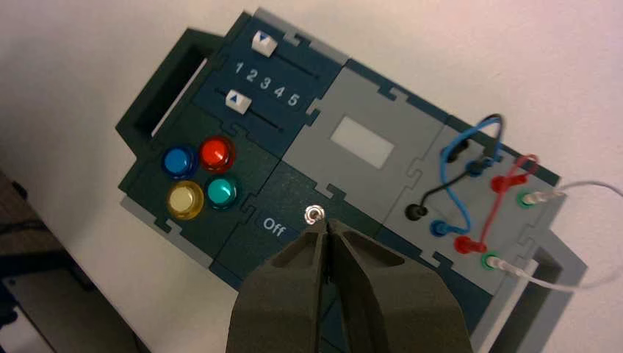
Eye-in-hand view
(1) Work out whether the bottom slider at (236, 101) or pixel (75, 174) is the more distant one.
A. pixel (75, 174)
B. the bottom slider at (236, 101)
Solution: A
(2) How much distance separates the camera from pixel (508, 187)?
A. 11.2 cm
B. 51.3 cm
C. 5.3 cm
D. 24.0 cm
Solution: D
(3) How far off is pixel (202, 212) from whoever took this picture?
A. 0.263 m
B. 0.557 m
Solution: A
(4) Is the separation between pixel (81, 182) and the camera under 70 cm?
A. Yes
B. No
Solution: A
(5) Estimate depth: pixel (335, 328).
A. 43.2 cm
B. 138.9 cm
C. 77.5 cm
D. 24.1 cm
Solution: D
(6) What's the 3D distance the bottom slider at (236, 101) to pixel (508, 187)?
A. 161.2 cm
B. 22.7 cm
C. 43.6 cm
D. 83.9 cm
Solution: B
